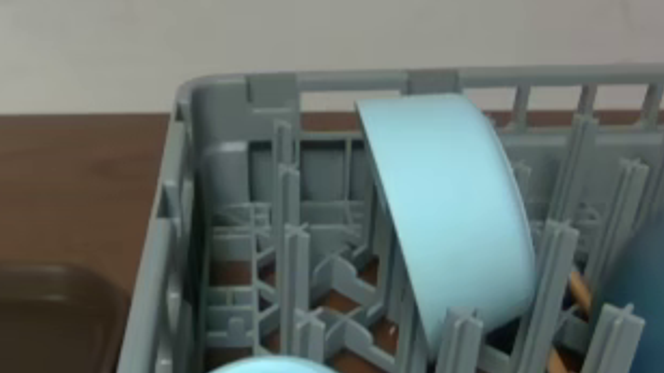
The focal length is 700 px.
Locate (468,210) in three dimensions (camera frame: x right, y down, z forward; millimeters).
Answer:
(48, 9, 263)

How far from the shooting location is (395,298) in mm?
365

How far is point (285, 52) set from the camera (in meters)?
0.592

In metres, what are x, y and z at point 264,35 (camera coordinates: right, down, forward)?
(-0.058, -0.125, 0.583)

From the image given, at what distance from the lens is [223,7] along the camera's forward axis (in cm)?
56.8

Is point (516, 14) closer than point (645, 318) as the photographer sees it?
No

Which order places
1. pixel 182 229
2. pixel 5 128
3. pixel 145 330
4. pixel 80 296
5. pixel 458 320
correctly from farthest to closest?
pixel 5 128, pixel 80 296, pixel 182 229, pixel 458 320, pixel 145 330

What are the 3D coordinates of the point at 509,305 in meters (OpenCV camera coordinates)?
(0.066, 0.046, 0.280)

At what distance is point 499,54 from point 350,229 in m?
0.260

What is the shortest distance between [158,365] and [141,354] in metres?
0.014

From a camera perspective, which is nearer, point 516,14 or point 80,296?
point 80,296

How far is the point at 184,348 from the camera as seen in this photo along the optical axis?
262 mm

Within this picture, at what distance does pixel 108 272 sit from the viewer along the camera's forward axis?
402 mm

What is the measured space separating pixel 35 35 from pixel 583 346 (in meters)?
0.472

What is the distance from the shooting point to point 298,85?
16.45 inches

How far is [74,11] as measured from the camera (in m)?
0.558

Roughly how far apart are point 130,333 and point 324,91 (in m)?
0.239

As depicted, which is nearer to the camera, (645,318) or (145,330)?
(145,330)

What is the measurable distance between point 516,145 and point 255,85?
0.162 metres

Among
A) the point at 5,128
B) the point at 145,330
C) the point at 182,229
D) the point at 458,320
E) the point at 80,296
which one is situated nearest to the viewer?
the point at 145,330

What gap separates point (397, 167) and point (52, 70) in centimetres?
42.1

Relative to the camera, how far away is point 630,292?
271 millimetres

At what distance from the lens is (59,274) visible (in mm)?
377
